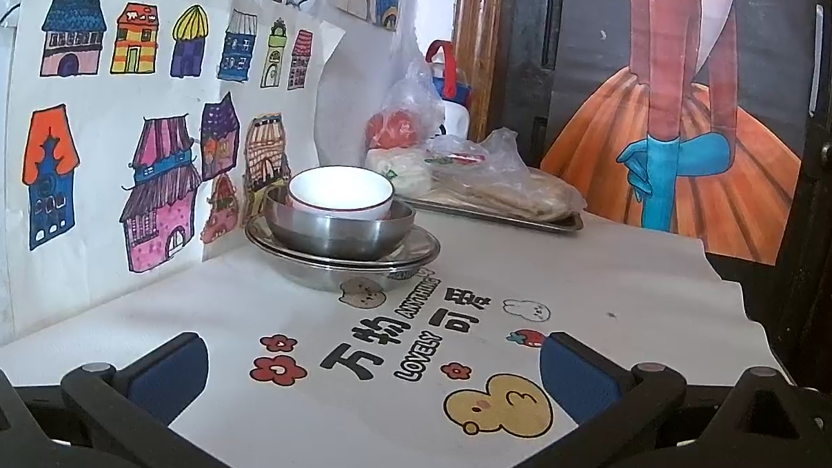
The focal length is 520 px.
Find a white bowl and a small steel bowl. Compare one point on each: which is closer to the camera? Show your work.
White bowl: pixel (354, 194), depth ≈ 42.7 cm
Small steel bowl: pixel (312, 234), depth ≈ 38.6 cm
Comparison: 38.6 < 42.7
Closer: small steel bowl
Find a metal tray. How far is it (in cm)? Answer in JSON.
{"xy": [569, 225], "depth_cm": 64.5}
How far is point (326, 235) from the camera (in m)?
0.39
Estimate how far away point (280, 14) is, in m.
0.46
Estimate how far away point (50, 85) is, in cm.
24.4
